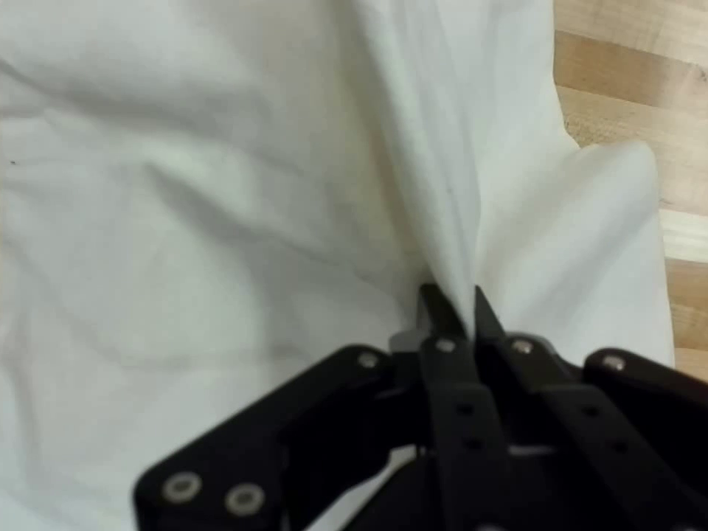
The cream cloth at 142,265 is how far from the camera (millimetres)? Number only. -> 243
How far is the spot at pixel 140,55 from where the picture was taken (millimetres)? Number only. -> 214
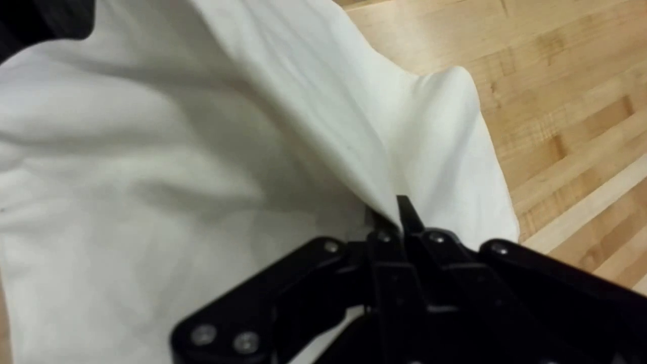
The spot at pixel 372,202 is how far from the camera (millimetres)? Number only. -> 159
How far is the spot at pixel 24,206 from where the picture was taken (millimetres)? Number only. -> 198
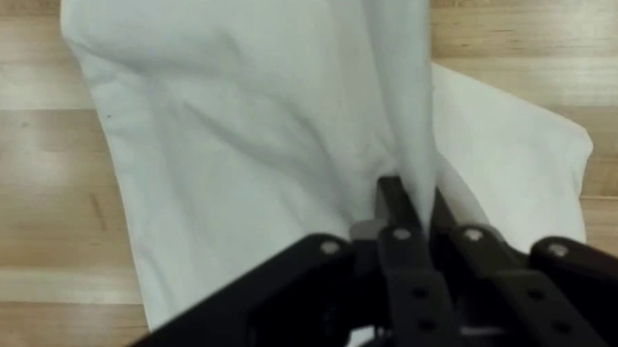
The spot at pixel 593,126 is how far from the camera (millimetres)? Number only. -> 272
How far is the spot at pixel 32,345 from where the picture was taken (millimetres)? Number only. -> 363
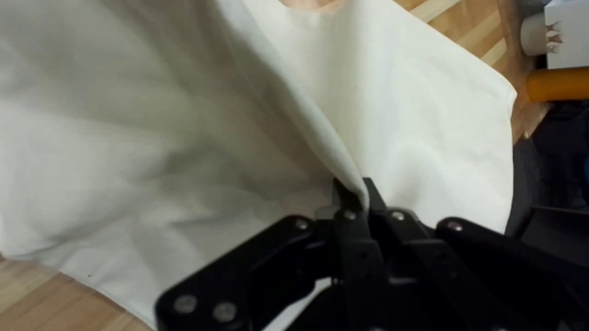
The spot at pixel 286,308 is how far from the camera (millimetres)? Number only. -> 112
How far is the spot at pixel 454,266 from where the picture was taken (millimetres)? Number only. -> 92
